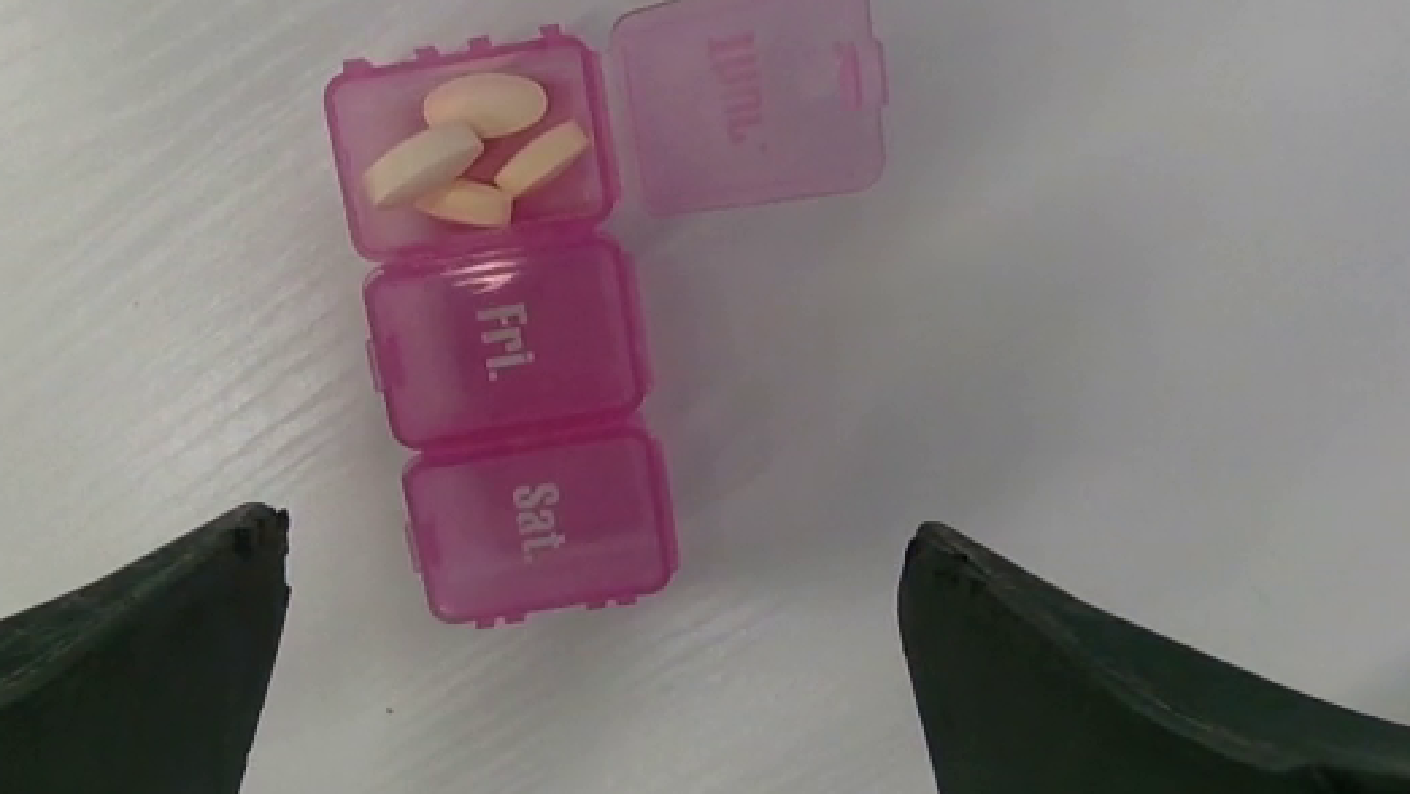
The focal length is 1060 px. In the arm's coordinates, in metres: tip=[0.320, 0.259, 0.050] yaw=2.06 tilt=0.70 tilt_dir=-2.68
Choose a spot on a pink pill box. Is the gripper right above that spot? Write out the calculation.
Pink pill box: pixel (738, 95)
Going straight down, the gripper lands at: (585, 519)
Gap right in the image ≈ 0.019 m
Gap up in the image ≈ 0.060 m
Image right, in the arm's axes = (cos(yaw), sin(yaw)) = (cos(2.06), sin(2.06)) = (-0.470, 0.883)
Image up, in the arm's axes = (-sin(yaw), cos(yaw)) = (-0.883, -0.470)
Move = gap right × image right + gap up × image up = 0.019 × (-0.470, 0.883) + 0.060 × (-0.883, -0.470) = (-0.062, -0.011) m
Target = tip + move = (0.320, 0.259) + (-0.062, -0.011) = (0.258, 0.248) m
Length of the move = √((-0.062)² + (-0.011)²) = 0.063 m
Lined up (within 0.02 m)? 0.063 ≥ 0.02, so no
